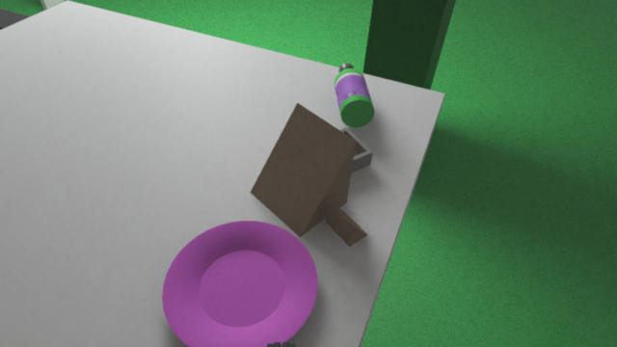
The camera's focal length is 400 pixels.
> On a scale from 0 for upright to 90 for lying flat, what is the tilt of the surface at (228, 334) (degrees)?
~68°
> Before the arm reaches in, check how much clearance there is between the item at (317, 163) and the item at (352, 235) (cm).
~0.4 cm
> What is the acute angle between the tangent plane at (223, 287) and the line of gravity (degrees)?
~90°
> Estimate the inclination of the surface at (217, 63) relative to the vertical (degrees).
~90°
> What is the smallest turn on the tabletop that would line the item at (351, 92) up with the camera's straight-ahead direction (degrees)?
~6°
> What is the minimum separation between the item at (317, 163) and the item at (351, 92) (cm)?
~12.0 cm
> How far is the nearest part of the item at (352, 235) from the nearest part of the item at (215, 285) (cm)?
~5.3 cm
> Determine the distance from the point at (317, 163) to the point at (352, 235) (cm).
~10.4 cm
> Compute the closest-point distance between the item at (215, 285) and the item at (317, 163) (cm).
~1.9 cm
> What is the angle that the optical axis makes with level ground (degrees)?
~45°
